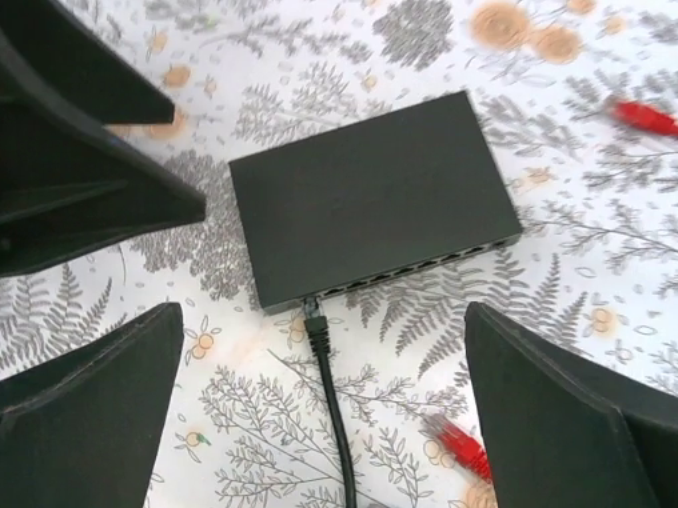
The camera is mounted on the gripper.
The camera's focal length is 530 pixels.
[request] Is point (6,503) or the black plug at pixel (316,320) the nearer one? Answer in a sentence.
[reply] Looking at point (6,503) and the black plug at pixel (316,320), the camera sits closer to point (6,503).
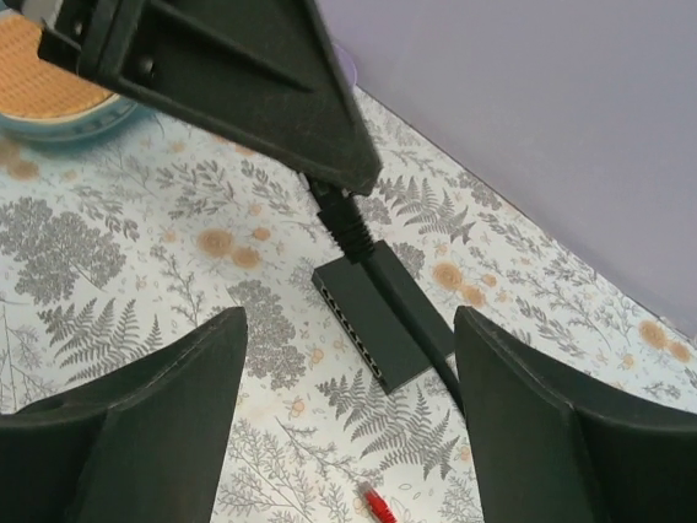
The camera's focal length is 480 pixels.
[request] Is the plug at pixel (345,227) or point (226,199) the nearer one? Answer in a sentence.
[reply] Looking at the plug at pixel (345,227) and point (226,199), the camera sits closer to the plug at pixel (345,227).
